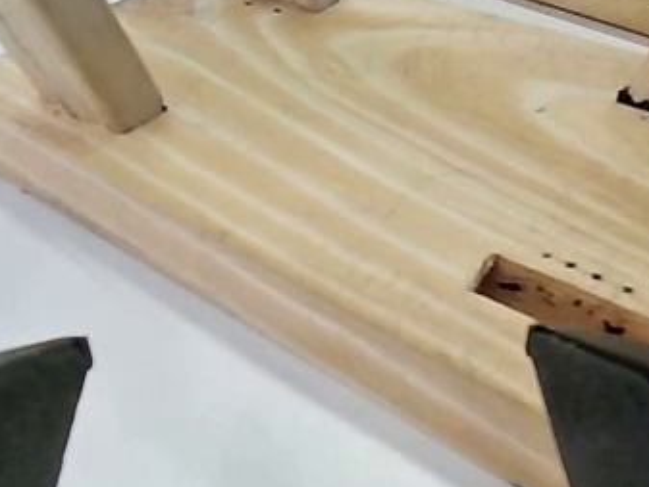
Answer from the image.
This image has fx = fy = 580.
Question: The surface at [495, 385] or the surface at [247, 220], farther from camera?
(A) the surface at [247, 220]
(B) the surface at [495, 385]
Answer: A

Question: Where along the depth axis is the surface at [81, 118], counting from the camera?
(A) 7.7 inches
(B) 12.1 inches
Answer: A

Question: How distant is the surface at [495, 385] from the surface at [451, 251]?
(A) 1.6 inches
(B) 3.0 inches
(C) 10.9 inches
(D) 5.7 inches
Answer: A

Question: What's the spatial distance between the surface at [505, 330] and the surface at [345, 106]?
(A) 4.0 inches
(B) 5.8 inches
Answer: A

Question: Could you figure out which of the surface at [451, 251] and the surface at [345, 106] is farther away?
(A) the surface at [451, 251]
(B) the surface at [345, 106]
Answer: B

